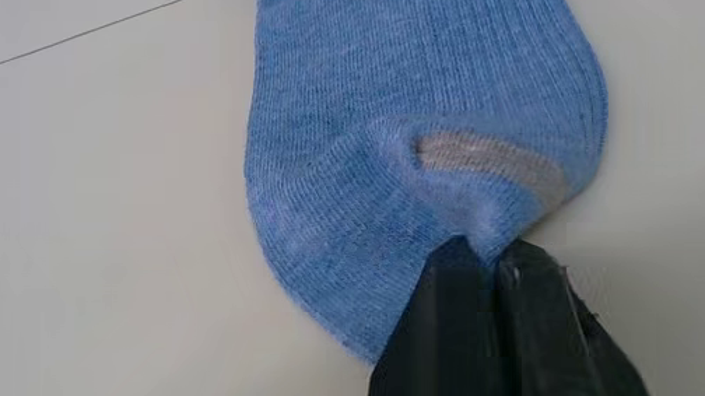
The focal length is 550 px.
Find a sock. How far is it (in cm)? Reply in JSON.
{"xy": [430, 91], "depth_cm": 11.8}
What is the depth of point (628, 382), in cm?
6.4
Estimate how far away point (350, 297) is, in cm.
9.9
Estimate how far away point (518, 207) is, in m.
0.093
